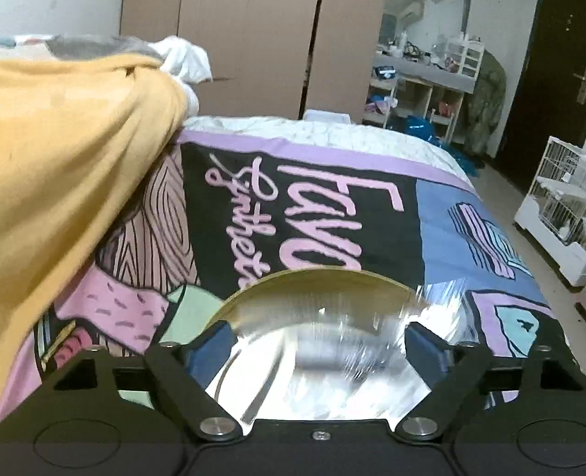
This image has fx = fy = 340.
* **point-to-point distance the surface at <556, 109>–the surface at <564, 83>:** 8.9 inches
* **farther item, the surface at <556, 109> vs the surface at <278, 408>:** the surface at <556, 109>
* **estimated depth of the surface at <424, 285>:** 19.0 inches
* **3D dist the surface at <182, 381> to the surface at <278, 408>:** 11.2 inches
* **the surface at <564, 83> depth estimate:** 68.4 inches
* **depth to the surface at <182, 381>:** 3.0 inches
